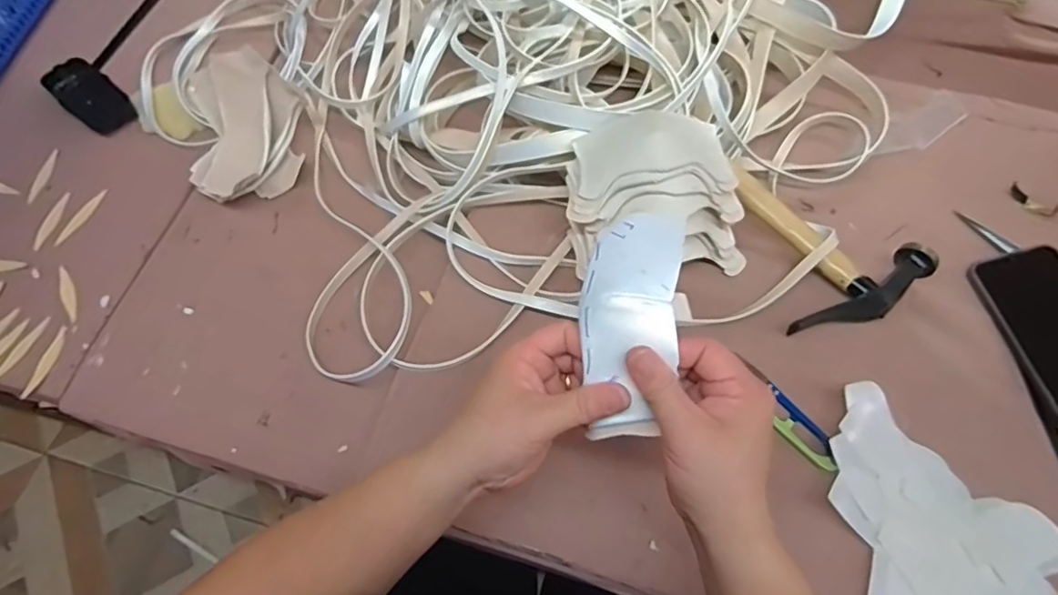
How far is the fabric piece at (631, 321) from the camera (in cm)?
34.7
